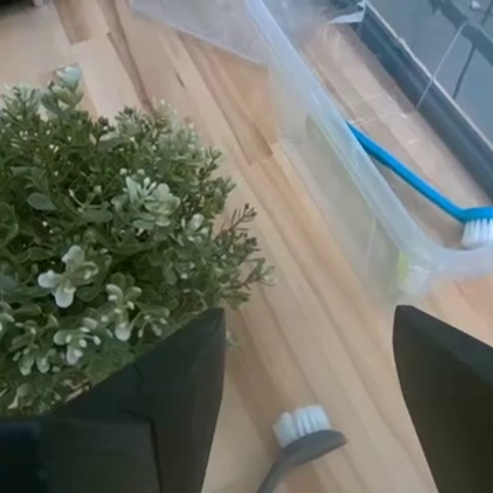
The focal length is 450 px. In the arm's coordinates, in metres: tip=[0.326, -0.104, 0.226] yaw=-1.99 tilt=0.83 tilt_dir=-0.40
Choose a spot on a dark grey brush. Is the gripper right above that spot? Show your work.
Dark grey brush: pixel (303, 432)
Going straight down, the gripper lands at: (296, 419)
Error right in the picture ≈ 0.004 m
Error up in the picture ≈ -0.008 m
Picture right, in the arm's axes = (cos(yaw), sin(yaw)) = (cos(-1.99), sin(-1.99)) = (-0.407, -0.913)
Picture up, in the arm's axes = (-sin(yaw), cos(yaw)) = (0.913, -0.407)
Move = error right × picture right + error up × picture up = 0.004 × (-0.407, -0.913) + (-0.008) × (0.913, -0.407) = (-0.009, 0.000) m
Goal = tip + move = (0.326, -0.104) + (-0.009, 0.000) = (0.317, -0.104) m
Distance to move = √((-0.009)² + 0.000²) = 0.009 m
Lined up (within 0.02 m)? 0.009 < 0.02, so yes
